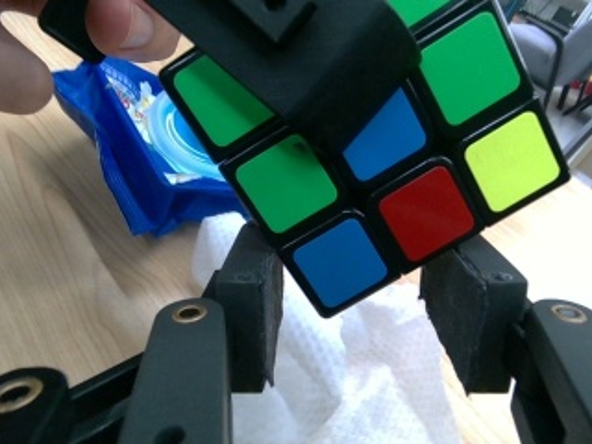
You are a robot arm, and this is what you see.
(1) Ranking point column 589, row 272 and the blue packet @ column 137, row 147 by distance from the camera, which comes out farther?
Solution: Farther: point column 589, row 272
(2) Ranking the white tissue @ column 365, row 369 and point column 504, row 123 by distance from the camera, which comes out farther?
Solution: Farther: the white tissue @ column 365, row 369
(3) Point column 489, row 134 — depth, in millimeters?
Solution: About 68 millimeters.
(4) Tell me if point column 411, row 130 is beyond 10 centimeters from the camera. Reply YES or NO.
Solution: NO
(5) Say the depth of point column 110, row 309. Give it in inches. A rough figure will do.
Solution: I'd say 7 inches.
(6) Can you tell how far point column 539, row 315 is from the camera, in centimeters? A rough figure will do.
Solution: It's roughly 6 centimeters from the lens.
